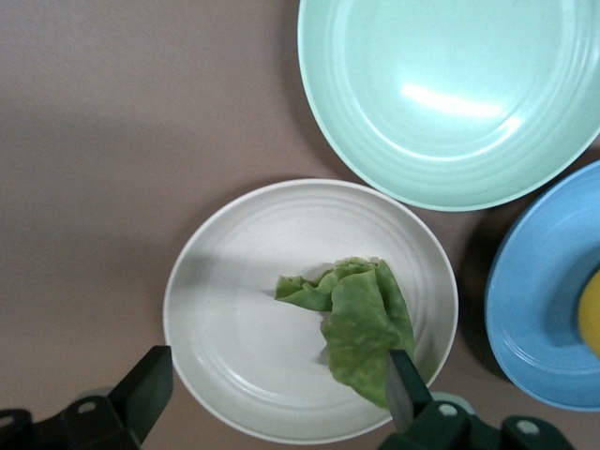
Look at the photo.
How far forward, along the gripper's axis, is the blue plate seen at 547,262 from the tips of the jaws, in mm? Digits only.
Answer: 104
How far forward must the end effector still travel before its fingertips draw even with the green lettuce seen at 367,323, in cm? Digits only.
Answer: 8.5
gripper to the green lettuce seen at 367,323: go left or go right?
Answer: right
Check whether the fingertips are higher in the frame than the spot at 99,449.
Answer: yes
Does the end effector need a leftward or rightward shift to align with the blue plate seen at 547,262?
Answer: right
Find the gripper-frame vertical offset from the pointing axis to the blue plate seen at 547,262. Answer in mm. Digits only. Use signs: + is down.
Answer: -29
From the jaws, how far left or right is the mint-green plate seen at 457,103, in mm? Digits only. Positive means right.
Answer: +108
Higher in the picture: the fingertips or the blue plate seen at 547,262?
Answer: the blue plate seen at 547,262
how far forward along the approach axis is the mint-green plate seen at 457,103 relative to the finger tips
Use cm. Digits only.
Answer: 7.9
